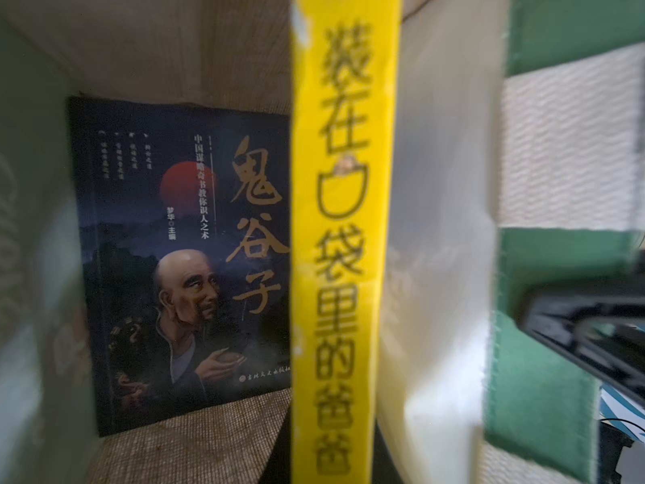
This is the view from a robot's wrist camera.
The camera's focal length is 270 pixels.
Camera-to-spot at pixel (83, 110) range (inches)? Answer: roughly 6.3 inches
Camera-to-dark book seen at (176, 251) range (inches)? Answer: roughly 7.5 inches
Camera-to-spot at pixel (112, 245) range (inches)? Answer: roughly 7.0 inches
